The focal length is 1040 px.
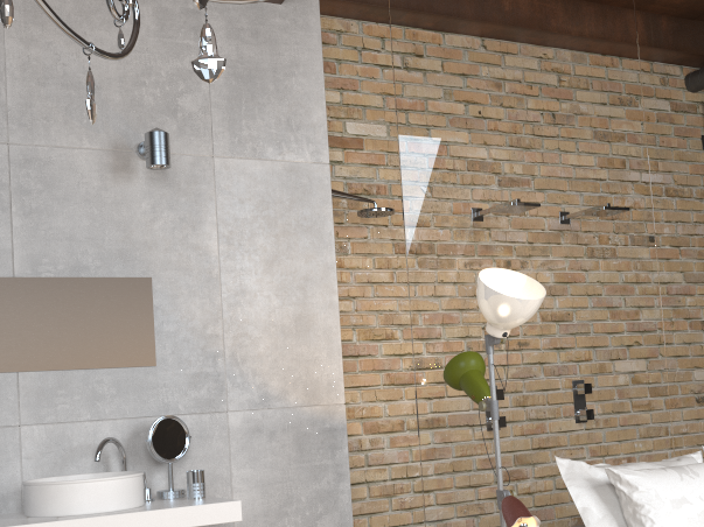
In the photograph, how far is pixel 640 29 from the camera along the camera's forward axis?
5.12 meters

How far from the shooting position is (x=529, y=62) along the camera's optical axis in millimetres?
4755

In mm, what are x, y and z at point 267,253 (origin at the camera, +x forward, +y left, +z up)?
(4696, 378, 43)

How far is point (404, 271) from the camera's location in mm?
5528

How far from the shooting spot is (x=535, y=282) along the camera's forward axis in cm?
395

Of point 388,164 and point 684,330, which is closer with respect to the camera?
point 684,330

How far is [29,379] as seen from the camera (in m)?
4.13

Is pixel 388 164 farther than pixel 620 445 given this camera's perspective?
Yes

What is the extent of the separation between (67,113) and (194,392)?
128 centimetres

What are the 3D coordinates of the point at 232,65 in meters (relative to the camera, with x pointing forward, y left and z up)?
(4.76, 0.54, 0.89)

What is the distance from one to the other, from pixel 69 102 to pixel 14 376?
1.16 metres

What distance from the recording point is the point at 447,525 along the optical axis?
165 inches

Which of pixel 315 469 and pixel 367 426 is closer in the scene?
pixel 315 469

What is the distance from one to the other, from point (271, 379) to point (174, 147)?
1101 mm

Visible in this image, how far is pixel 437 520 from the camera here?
4.17 meters

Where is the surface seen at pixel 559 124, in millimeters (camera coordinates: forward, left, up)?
(4789, -959, 642)

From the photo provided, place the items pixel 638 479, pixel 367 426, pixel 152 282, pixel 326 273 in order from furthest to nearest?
pixel 367 426
pixel 326 273
pixel 152 282
pixel 638 479

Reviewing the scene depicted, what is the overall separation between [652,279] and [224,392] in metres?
2.09

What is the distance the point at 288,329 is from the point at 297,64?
1.25 meters

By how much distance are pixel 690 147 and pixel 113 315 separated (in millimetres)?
2922

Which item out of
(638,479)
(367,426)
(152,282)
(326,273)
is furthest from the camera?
(367,426)

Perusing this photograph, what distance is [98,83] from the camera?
175 inches

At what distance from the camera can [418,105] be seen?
14.5 ft
